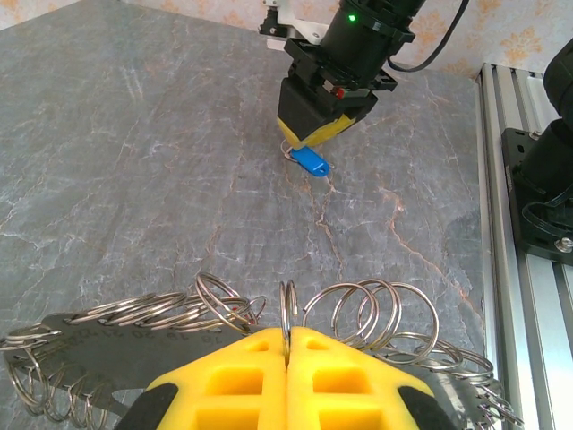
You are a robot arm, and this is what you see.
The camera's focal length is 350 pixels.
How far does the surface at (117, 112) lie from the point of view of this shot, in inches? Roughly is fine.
16 in
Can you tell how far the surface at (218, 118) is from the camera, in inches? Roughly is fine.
16 in
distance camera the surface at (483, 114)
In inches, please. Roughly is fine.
19 in
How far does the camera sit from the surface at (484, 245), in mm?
312 mm
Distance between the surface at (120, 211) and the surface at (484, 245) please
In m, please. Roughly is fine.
0.32 m
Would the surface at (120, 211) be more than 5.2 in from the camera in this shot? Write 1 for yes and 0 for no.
1
